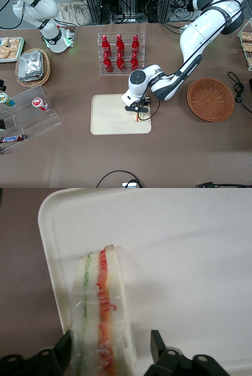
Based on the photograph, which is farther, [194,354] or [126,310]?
[194,354]

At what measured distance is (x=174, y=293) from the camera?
0.200 m

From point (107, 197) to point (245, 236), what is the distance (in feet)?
0.565

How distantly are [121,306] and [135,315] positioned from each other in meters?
0.075

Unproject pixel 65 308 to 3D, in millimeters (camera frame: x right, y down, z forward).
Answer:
(-80, 36, 207)

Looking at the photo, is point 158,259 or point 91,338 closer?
point 91,338

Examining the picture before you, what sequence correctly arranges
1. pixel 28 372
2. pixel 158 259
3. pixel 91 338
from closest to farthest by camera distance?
pixel 28 372, pixel 91 338, pixel 158 259

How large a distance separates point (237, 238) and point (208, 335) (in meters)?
0.127

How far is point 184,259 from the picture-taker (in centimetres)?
19.5

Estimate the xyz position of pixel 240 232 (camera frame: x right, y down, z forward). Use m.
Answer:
(0.138, -0.060, 0.189)

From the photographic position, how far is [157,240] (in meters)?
0.193

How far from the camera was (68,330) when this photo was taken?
0.145 meters

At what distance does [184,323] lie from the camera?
8.03 inches

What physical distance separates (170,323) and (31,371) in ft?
0.525

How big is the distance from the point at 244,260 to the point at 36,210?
10.49 inches

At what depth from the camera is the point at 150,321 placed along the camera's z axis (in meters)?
0.205

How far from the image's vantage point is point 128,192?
0.188 m

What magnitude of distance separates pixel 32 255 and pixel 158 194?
17.6 centimetres

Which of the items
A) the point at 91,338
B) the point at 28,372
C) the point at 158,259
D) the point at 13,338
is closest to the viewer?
the point at 28,372

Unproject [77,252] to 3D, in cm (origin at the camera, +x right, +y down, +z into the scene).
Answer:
(-6.2, -3.8, 19.9)

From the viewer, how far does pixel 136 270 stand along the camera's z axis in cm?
19.8

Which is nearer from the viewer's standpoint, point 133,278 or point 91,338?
point 91,338

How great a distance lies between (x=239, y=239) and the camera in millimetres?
189
